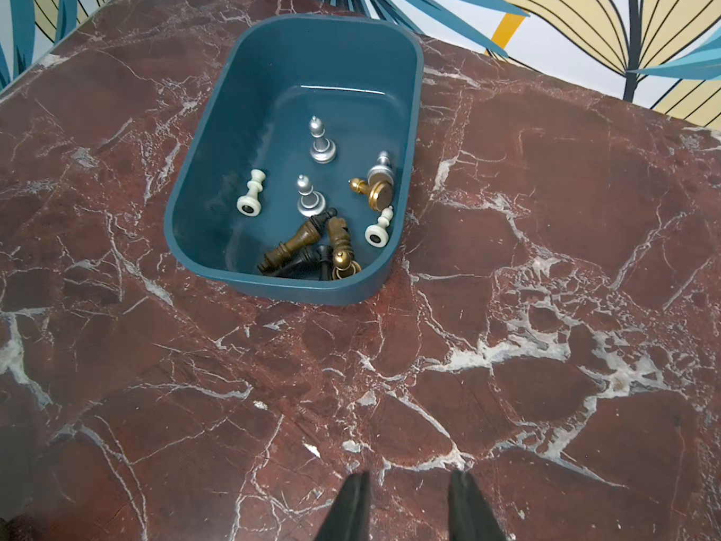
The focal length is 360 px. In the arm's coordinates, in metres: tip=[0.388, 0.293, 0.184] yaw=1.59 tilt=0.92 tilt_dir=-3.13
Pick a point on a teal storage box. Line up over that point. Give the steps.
Teal storage box: pixel (336, 69)
Where the gripper would land: (403, 481)
Error right in the image ≈ -0.072 m
Error up in the image ≈ 0.342 m
Image right, in the arm's axes = (cos(yaw), sin(yaw)) = (cos(1.59), sin(1.59)) = (-0.019, 1.000)
Image up, in the arm's axes = (-sin(yaw), cos(yaw)) = (-1.000, -0.019)
Move = error right × image right + error up × image up = -0.072 × (-0.019, 1.000) + 0.342 × (-1.000, -0.019) = (-0.341, -0.078) m
Goal = tip + move = (0.388, 0.293) + (-0.341, -0.078) = (0.047, 0.215) m
Length of the move = √((-0.341)² + (-0.078)²) = 0.350 m
Lined up before moving (within 0.02 m)? 0.350 ≥ 0.02, so no
